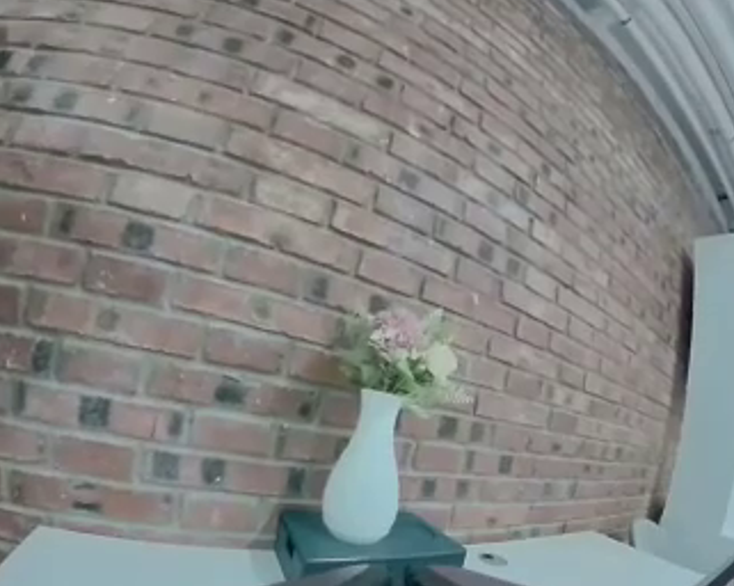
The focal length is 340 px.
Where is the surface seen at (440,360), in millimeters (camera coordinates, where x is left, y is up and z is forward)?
(-93, -83, 425)

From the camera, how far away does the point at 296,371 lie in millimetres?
509

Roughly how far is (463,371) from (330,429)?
0.935 feet

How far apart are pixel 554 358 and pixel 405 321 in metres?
0.537

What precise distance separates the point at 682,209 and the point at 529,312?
141.4 centimetres

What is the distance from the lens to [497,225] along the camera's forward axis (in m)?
0.737

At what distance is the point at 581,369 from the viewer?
0.816 m

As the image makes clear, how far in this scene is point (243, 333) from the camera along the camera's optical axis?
49.0 cm

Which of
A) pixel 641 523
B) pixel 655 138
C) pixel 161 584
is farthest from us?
pixel 655 138

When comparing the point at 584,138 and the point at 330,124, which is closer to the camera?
the point at 330,124

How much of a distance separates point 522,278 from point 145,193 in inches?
28.49

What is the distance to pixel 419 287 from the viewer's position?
62.6cm

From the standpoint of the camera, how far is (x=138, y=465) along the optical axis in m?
0.393

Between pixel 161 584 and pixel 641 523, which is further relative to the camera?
pixel 641 523

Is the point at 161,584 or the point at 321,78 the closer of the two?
the point at 161,584

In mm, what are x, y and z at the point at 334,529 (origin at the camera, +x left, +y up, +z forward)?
(48, -303, 377)

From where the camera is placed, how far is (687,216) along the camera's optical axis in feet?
4.568

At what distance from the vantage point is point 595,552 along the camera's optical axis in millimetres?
570

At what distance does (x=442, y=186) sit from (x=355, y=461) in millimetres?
535

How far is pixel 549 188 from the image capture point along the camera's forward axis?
84.6 cm

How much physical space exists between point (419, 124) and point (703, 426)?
1.474m

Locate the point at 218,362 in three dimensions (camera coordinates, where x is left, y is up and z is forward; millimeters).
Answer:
(212, -91, 468)

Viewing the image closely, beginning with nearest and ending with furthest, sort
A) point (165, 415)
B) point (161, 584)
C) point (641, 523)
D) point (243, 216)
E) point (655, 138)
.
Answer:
point (161, 584)
point (165, 415)
point (243, 216)
point (641, 523)
point (655, 138)
